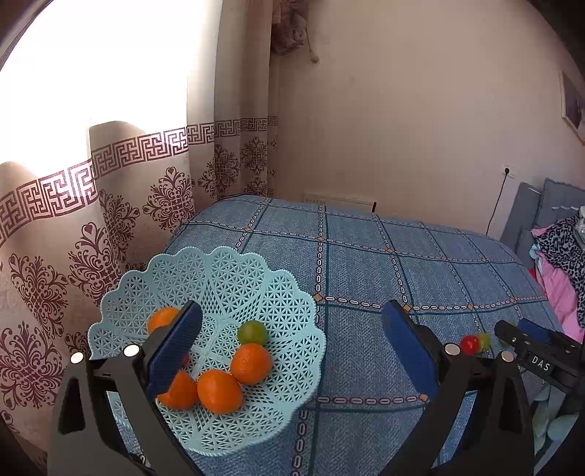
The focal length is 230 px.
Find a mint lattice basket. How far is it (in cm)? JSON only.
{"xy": [236, 288], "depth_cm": 25.3}
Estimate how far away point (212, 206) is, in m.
0.464
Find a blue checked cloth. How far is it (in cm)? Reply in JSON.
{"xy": [457, 281], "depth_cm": 31.0}
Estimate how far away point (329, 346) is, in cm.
21.9
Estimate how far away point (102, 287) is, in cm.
21.6
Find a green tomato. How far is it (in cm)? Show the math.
Pixel: (252, 331)
Opposite edges: (237, 331), (267, 333)
Apparent span = √((267 − 237)² + (333 − 331)²) = 30 px
Actual span ≈ 2.8 cm
Depth = focal length × actual span / apparent span = 230 × 2.8 / 30 = 21.5 cm
